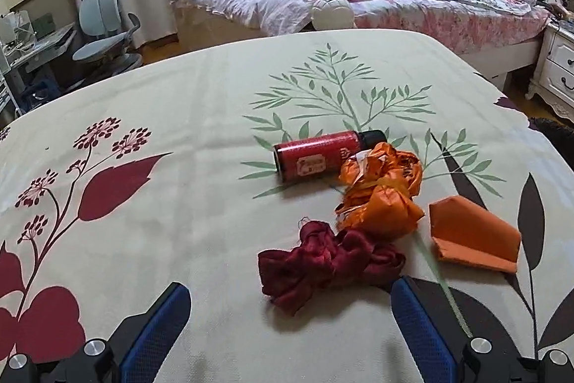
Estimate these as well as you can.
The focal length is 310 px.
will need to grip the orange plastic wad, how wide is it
approx. 3.9 centimetres

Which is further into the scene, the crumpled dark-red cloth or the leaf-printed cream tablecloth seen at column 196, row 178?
the leaf-printed cream tablecloth

